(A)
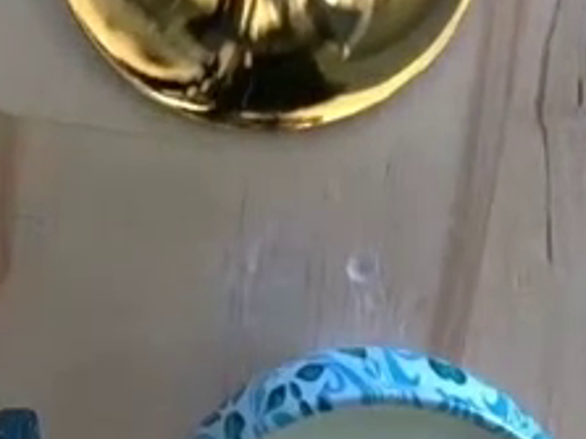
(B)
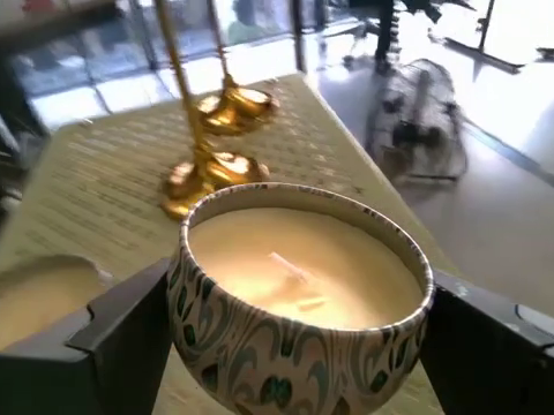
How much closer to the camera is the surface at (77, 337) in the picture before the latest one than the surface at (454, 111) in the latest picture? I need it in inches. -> 58.9 inches
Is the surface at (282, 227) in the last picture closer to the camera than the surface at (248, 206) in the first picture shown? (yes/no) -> Yes
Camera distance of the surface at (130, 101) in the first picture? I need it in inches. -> 5.4 inches
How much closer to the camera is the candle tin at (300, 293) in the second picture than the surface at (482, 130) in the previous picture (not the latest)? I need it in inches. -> 1.9 inches
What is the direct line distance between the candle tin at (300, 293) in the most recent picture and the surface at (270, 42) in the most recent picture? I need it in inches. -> 142.4 inches
